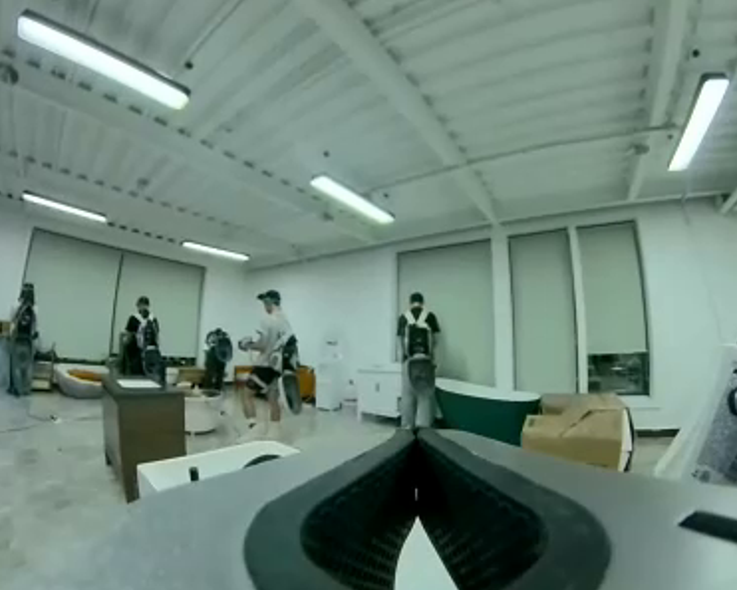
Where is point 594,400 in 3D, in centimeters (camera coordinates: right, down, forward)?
(178.3, 87.3, 194.5)

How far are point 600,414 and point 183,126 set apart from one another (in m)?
3.996

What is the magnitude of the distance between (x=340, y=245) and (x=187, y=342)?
353.0 centimetres

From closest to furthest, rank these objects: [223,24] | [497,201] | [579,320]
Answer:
[223,24] < [579,320] < [497,201]

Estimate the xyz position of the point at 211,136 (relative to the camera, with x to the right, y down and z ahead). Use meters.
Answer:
(-1.430, -1.393, 2.363)

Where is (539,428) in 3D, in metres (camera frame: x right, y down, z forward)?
(1.300, 1.057, 2.009)

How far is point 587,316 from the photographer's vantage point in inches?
116.99

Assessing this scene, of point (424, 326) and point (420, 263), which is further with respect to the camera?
point (420, 263)

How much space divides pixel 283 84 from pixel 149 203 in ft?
10.246

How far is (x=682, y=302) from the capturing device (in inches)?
89.58

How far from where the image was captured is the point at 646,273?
255.5cm

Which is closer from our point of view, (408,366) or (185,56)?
(185,56)

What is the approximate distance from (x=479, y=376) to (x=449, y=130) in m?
2.890

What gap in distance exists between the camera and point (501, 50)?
4.536 feet

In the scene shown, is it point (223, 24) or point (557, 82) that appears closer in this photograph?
point (223, 24)

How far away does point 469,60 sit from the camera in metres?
1.504

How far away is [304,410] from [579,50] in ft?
16.507

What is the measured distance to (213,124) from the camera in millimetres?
2211

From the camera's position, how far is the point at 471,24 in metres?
1.248

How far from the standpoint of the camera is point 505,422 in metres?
2.729

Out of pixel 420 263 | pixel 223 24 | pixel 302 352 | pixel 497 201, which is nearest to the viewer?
pixel 223 24

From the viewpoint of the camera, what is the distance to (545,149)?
196.6cm

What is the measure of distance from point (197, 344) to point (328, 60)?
18.310 ft
